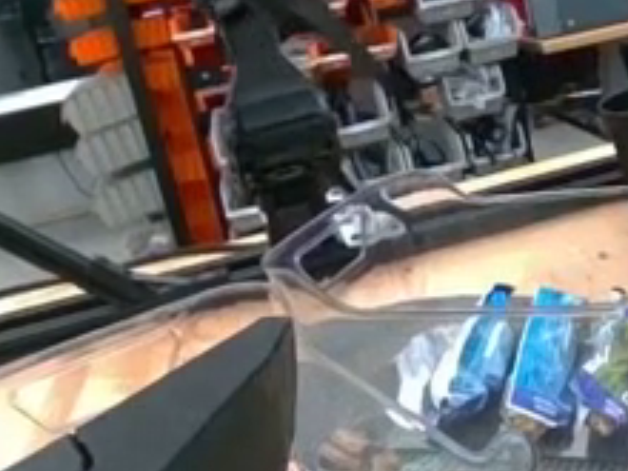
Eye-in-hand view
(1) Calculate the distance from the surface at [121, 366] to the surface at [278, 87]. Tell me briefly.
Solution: About 23.9 centimeters.
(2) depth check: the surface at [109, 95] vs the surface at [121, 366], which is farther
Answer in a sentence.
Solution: That's the surface at [109, 95].
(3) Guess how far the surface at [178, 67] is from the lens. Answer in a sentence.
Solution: Its depth is about 271.5 centimeters.
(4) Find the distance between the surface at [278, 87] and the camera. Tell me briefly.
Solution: Around 73.0 centimeters.
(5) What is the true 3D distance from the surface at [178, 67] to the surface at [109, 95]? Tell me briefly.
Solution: roughly 36.5 centimeters
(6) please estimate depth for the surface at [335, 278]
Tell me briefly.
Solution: Maybe 75.6 centimeters.
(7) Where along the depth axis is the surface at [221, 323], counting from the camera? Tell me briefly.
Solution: Close to 72.4 centimeters.
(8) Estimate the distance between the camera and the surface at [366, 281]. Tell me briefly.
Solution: About 75.9 centimeters.
